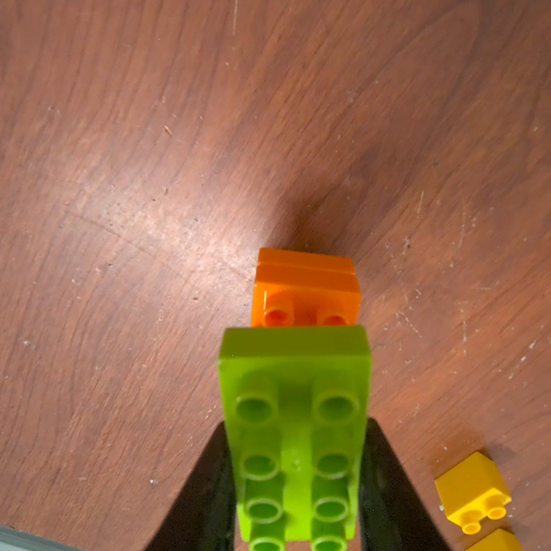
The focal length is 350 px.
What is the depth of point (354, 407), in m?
0.08
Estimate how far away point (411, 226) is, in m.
0.14
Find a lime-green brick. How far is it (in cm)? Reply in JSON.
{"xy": [295, 374], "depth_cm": 7.5}
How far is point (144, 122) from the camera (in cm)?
12.4
